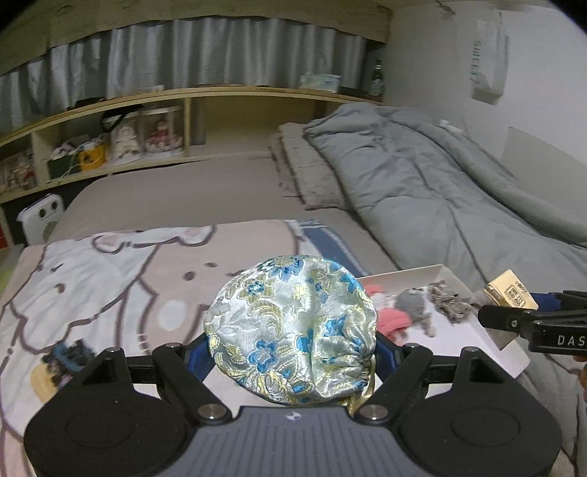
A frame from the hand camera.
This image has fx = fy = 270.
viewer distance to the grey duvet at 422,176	26.4 inches
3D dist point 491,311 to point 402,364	5.8 inches
